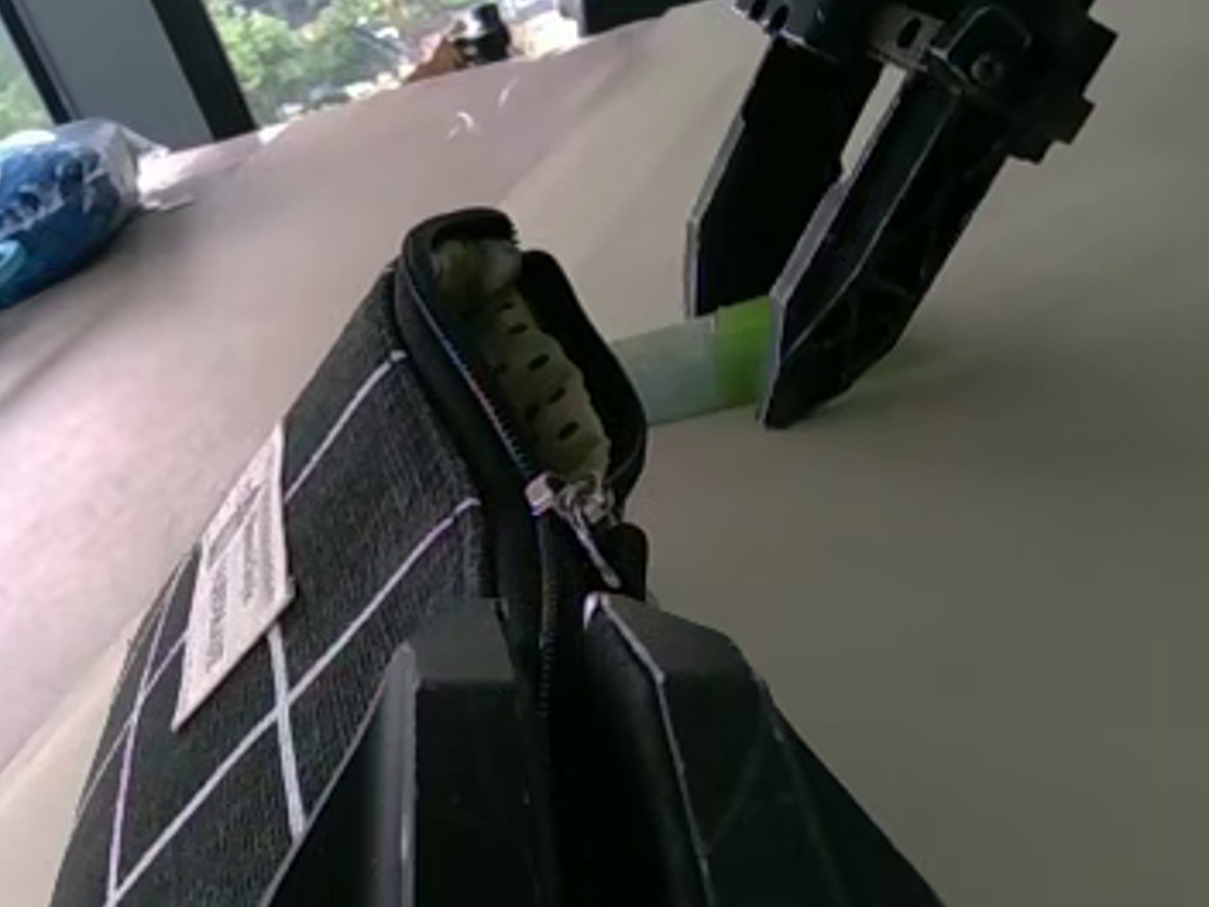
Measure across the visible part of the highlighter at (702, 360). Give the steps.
Real size: about 2.0 cm
Endpoints: (690, 320), (717, 409)
Size in the image = sqrt((717 - 690)^2 + (409 - 320)^2) = 93 px
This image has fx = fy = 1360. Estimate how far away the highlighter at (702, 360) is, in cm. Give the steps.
Depth = focal length * real size / size in the image = 1360 * 2.0 / 93 = 29.2 cm
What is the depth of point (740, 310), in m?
0.294
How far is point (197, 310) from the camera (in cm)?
54.6
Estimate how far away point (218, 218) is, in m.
0.673
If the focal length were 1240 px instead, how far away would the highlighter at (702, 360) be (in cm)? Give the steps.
Depth = focal length * real size / size in the image = 1240 * 2.0 / 93 = 26.7 cm
